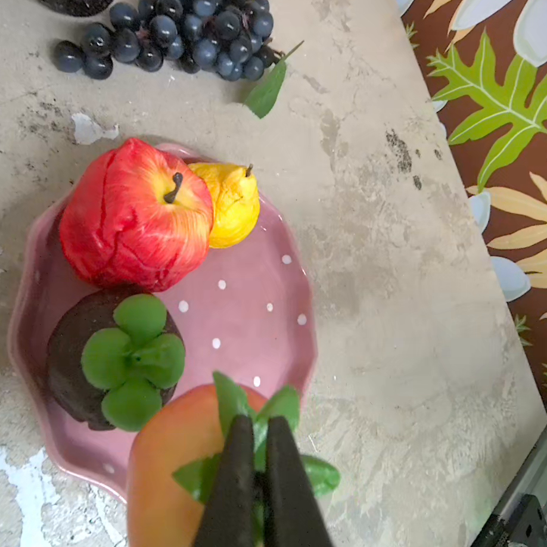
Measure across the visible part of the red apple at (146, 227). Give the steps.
Physical size ≈ 6.8 cm
Edge pixels: (74, 191), (205, 256)
Apparent size = sqrt((205 - 74)^2 + (256 - 191)^2) = 146 px
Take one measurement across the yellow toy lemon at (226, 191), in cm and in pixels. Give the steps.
Physical size ≈ 4.7 cm
Edge pixels: (219, 163), (240, 241)
Apparent size = sqrt((240 - 219)^2 + (241 - 163)^2) = 81 px
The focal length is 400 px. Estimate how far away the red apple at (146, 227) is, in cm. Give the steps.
Distance from the camera = focal length * physical size / apparent size = 400 * 6.8 / 146 = 18.6 cm
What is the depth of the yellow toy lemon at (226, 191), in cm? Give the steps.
Distance from the camera = focal length * physical size / apparent size = 400 * 4.7 / 81 = 23.2 cm
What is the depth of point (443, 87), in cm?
69.8
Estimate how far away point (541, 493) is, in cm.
46.4
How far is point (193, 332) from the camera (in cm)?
24.9
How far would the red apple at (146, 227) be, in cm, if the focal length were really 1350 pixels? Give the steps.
Distance from the camera = focal length * physical size / apparent size = 1350 * 6.8 / 146 = 62.9 cm
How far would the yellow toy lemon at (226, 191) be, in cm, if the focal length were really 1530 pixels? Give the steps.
Distance from the camera = focal length * physical size / apparent size = 1530 * 4.7 / 81 = 88.8 cm
